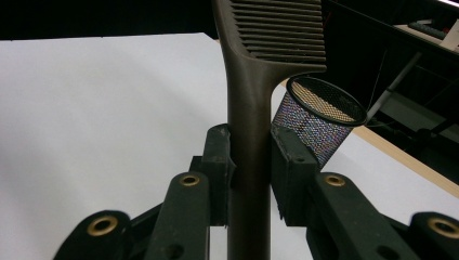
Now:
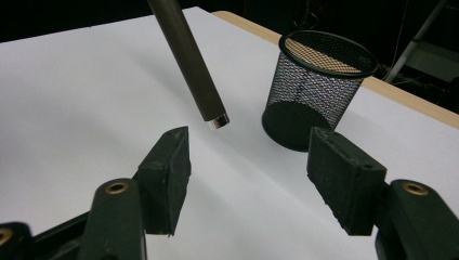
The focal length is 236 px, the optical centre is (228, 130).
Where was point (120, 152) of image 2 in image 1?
[126, 164]
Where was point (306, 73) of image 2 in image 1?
[309, 116]
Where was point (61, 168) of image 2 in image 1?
[67, 174]
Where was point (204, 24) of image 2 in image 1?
[207, 49]
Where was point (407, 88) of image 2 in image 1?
[379, 131]
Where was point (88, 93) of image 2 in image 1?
[96, 102]
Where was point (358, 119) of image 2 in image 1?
[343, 159]
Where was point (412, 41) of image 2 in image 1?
[387, 90]
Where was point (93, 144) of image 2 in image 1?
[100, 154]
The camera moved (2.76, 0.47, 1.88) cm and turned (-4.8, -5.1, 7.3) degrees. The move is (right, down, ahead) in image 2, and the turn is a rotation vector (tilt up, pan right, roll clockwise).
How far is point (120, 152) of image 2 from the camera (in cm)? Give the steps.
In image 1: (126, 164)
Lens distortion: small
With the camera's turn undone = (126, 164) rotated by (4.8, 5.1, -7.3) degrees = (155, 154)
Disparity in x = 155 - 120 = 35 px
Pixels from centre = 155 - 228 = -73 px
Depth = (focal length · move right - pixels from centre · move ahead) / disparity = (236 · 2.76 - (-73) · 1.88) / 35 = (651.36 - (-137.24)) / 35 = 788.6 / 35 = 22.5 cm
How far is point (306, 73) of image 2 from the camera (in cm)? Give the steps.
In image 1: (309, 116)
Lens distortion: small
With the camera's turn undone = (309, 116) rotated by (4.8, 5.1, -7.3) degrees = (330, 83)
Disparity in x = 330 - 306 = 24 px
Pixels from centre = 330 - 228 = 102 px
Depth = (focal length · move right - pixels from centre · move ahead) / disparity = (236 · 2.76 - 102 · 1.88) / 24 = (651.36 - 191.76) / 24 = 459.6 / 24 = 19.2 cm
